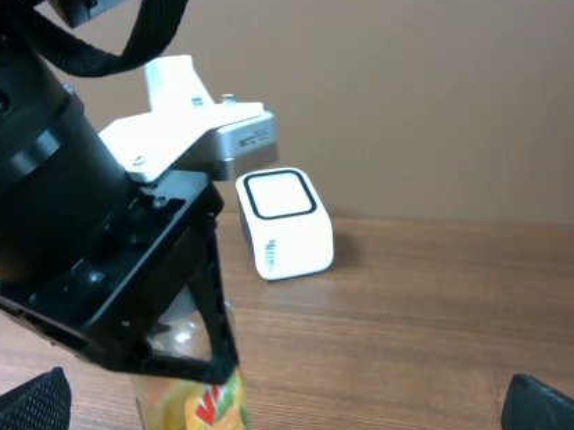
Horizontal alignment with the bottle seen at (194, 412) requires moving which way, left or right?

left

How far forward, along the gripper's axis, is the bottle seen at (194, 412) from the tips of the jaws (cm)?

9 cm

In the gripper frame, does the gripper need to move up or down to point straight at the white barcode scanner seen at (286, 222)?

down

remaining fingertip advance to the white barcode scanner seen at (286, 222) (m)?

0.37 m

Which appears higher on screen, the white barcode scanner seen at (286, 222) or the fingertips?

the white barcode scanner seen at (286, 222)

